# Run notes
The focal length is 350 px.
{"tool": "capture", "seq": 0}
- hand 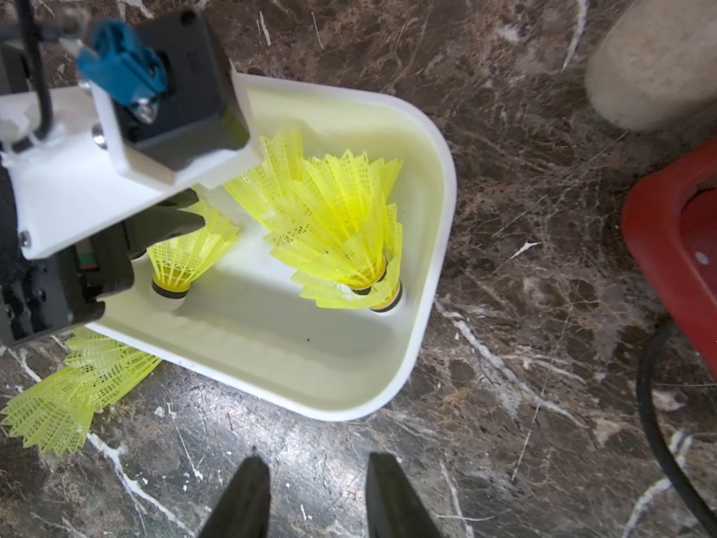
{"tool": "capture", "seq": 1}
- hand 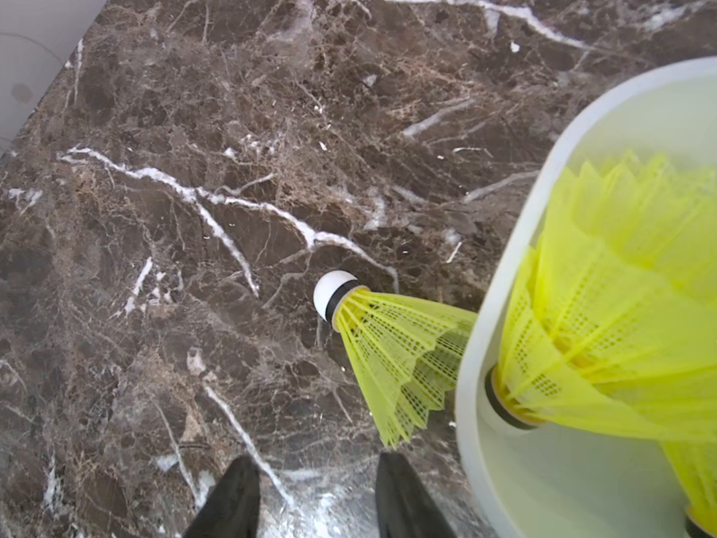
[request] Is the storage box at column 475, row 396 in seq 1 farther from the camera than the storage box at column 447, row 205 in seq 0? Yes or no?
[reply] no
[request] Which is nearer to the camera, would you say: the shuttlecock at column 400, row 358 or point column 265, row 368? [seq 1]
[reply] the shuttlecock at column 400, row 358
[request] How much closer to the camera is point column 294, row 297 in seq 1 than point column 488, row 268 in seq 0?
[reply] 0.033 m
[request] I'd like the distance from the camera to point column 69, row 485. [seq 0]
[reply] 0.287 m
